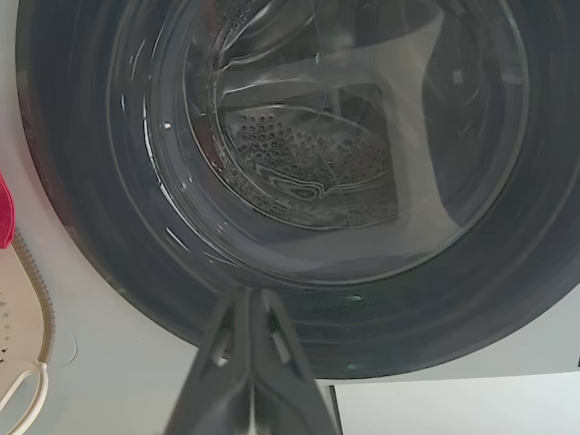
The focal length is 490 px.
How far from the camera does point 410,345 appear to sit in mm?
385

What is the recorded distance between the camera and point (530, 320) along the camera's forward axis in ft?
1.21

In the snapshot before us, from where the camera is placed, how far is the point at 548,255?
1.161 ft

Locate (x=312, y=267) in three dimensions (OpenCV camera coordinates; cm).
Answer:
(1.9, 4.5, 43.2)

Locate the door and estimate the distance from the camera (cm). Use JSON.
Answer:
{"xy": [80, 166], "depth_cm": 35.8}

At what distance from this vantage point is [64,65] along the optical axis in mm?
319

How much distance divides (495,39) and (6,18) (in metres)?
0.33

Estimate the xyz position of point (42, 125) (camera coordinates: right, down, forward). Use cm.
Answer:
(-17.4, -6.4, 33.0)

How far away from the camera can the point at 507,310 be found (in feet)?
1.22

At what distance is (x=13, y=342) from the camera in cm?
42.2

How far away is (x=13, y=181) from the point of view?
14.41 inches

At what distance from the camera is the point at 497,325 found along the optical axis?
375 mm
